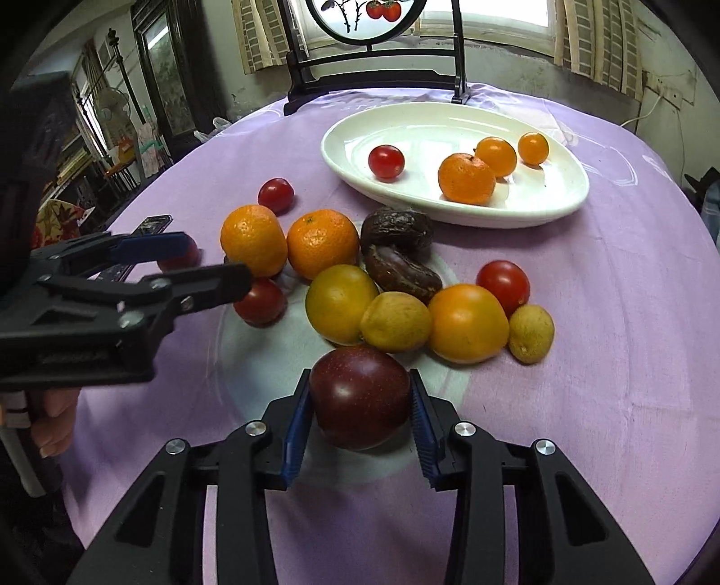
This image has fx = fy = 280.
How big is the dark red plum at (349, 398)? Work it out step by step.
Real size ≈ 3.6 cm
Edges: (314, 406), (410, 385)
Apparent size = √((410 − 314)² + (406 − 385)²) = 98 px
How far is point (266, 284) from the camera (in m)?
0.153
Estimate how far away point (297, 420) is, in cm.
8.2
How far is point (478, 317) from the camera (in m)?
0.109
